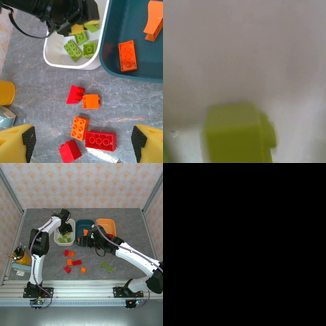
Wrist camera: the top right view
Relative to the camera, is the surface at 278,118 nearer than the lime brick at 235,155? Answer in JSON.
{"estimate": false}

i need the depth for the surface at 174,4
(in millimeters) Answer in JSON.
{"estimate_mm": 91}

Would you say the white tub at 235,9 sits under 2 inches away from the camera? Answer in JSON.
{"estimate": false}

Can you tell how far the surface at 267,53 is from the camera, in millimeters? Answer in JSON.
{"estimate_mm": 104}

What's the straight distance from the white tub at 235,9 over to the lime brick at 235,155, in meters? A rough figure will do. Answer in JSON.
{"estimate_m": 0.05}

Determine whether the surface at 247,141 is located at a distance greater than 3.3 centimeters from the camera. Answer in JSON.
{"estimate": true}

